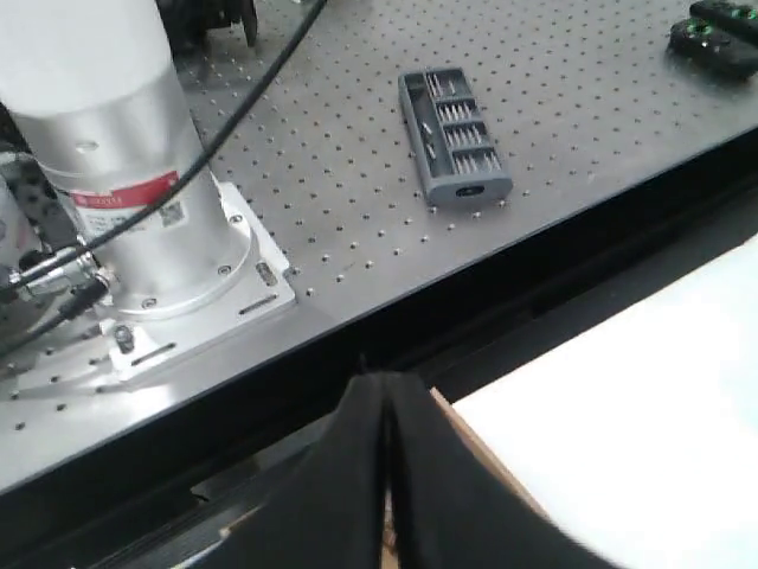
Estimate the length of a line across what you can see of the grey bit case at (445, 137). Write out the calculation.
True size: about 6.8 cm
Opposite edges: (412, 147), (486, 127)
Size in the image = sqrt((486 - 412)^2 + (147 - 127)^2) = 77 px
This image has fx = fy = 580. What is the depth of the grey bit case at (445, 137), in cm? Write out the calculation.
Depth = focal length * true size / size in the image = 580 * 6.8 / 77 = 51.2 cm
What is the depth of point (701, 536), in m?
0.348
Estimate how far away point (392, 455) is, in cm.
10.4
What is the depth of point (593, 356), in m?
0.438
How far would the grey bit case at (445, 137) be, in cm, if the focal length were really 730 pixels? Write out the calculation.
Depth = focal length * true size / size in the image = 730 * 6.8 / 77 = 64.5 cm
